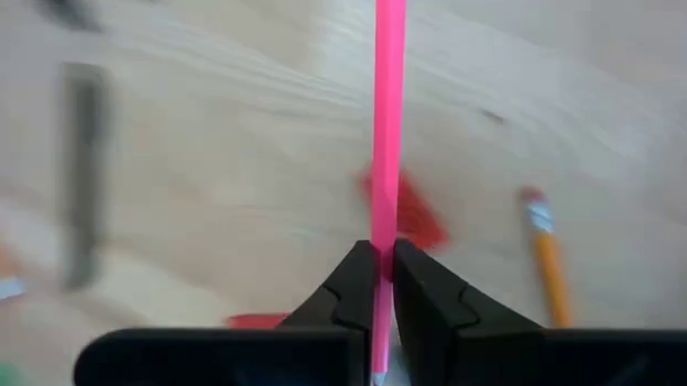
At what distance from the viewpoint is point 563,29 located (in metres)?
0.155

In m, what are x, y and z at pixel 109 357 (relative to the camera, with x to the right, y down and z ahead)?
(-0.023, 0.016, 0.035)

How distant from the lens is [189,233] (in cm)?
22.3

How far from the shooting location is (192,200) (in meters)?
0.218

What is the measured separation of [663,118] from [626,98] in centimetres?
1.7

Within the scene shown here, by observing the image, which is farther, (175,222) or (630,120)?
(175,222)

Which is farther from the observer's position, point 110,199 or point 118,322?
point 118,322

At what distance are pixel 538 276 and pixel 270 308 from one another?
0.502 feet

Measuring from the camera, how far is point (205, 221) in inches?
8.62

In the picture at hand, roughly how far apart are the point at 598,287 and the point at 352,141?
142 mm

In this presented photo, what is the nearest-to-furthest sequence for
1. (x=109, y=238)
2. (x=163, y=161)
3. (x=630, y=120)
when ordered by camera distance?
1. (x=630, y=120)
2. (x=163, y=161)
3. (x=109, y=238)

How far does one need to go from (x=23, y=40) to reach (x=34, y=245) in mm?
141

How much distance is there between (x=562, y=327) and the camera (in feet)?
0.586

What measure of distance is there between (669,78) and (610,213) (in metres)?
0.062

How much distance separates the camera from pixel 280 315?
21.9 centimetres

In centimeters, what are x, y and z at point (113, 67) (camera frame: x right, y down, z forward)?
(-13.7, -7.5, 21.2)

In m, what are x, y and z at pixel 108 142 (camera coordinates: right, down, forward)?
(-0.148, -0.032, 0.224)

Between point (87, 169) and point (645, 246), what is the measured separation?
0.319 meters

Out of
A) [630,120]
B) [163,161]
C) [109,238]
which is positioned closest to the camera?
[630,120]

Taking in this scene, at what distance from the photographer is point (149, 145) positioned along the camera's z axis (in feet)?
0.713

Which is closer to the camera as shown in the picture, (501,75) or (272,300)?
(501,75)

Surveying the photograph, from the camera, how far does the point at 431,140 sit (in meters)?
0.178

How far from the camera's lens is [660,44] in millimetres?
147
